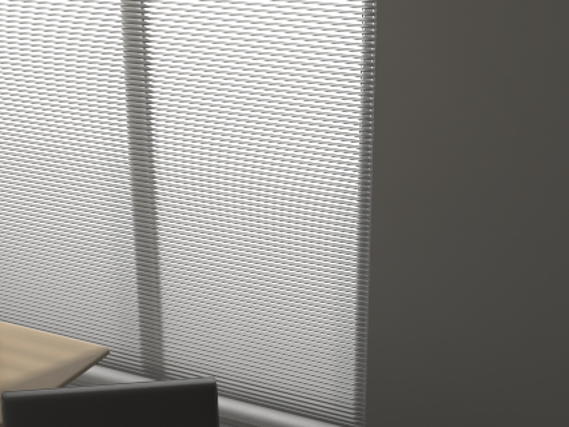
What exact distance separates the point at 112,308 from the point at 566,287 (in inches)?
70.8

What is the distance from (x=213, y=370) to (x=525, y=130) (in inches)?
62.2

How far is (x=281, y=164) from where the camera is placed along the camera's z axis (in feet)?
13.2

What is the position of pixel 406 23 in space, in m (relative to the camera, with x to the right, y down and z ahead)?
(0.37, -0.57, 3.61)

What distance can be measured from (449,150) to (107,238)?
4.76ft

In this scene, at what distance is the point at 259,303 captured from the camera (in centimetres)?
426

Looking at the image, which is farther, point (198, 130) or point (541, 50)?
point (198, 130)

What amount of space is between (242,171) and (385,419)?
39.2 inches

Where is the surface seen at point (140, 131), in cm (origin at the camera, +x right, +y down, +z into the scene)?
(-52, -30, 426)

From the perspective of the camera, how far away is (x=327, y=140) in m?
3.94

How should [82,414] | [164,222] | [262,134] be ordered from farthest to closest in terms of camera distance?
[164,222], [262,134], [82,414]

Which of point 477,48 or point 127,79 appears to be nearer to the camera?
point 477,48

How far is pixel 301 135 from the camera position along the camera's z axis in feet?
13.0

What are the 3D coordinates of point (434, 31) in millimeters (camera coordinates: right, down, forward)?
(448, -544, 3576)

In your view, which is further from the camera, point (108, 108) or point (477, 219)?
point (108, 108)

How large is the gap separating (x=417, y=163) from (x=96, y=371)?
1751 millimetres

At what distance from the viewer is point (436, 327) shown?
3908 mm

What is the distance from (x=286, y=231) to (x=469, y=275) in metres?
0.68

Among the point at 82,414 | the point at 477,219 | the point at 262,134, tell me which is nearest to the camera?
the point at 82,414

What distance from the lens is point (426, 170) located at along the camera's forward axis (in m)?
3.74

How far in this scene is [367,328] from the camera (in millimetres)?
4026

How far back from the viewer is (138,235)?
14.4 ft

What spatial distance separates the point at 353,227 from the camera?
3.99m
